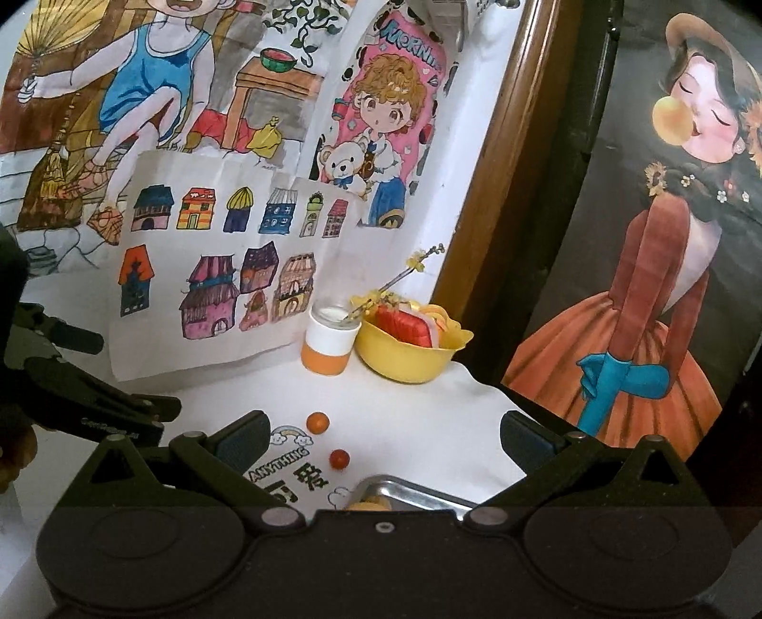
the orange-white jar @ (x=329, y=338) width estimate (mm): 77
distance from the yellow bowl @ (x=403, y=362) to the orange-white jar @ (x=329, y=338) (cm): 12.6
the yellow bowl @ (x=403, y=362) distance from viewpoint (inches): 22.6
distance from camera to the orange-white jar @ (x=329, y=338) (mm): 536
